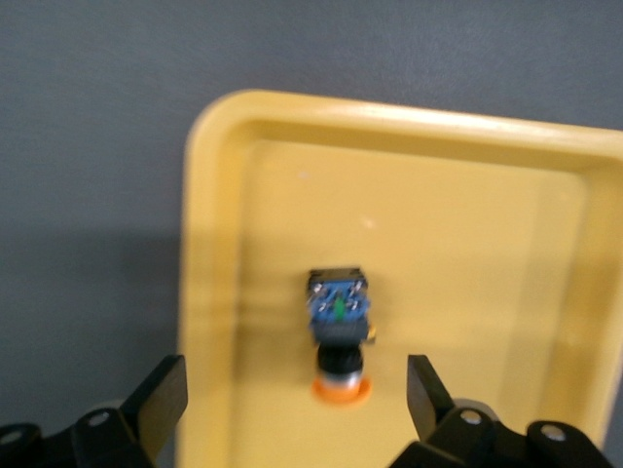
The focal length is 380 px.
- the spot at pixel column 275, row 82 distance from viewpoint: 22.3 cm.
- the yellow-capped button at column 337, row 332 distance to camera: 21.2 cm.
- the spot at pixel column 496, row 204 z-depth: 23.7 cm.
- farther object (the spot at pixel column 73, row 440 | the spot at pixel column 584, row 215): The spot at pixel column 584, row 215.
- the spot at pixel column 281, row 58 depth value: 22.0 cm.
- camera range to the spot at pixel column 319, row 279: 22.3 cm.
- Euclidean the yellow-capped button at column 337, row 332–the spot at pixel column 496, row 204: 12.9 cm.
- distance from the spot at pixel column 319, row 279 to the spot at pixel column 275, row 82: 11.9 cm.
